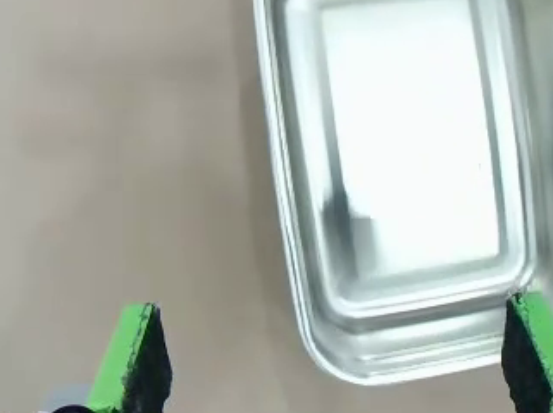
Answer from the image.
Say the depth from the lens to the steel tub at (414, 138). Maybe 27.7 centimeters.
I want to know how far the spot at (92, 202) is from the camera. Roughly 28.9 centimeters.
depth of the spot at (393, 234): Depth: 28.4 centimeters.
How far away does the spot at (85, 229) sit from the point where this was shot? The spot at (85, 229) sits about 29.1 centimeters away.
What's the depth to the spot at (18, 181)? Somewhere near 28.9 centimeters.
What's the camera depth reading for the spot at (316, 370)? It's about 29.8 centimeters away.
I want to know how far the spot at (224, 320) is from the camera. The camera is 29.6 centimeters from the spot at (224, 320).
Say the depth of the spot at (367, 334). 28.6 centimeters.
